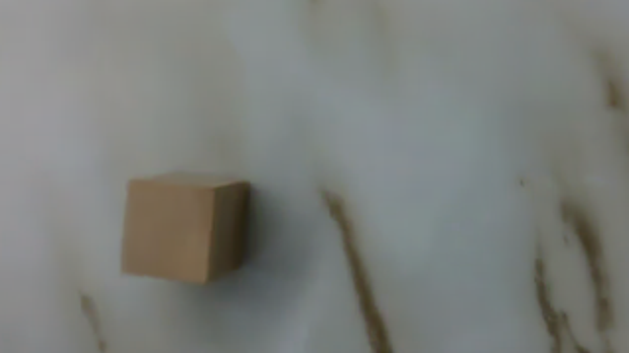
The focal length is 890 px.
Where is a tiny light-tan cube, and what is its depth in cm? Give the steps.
Pixel: (186, 206)
Edges: (124, 222), (244, 233)
Size in pixels = √((244 − 124)² + (233 − 222)²) = 121 px
True size ≈ 4.0 cm
Distance from the camera = focal length × true size ÷ size in pixels = 890 × 4.0 ÷ 121 = 29.4 cm
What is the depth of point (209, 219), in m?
0.276
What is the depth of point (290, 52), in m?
0.302
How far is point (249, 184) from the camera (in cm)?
30.6
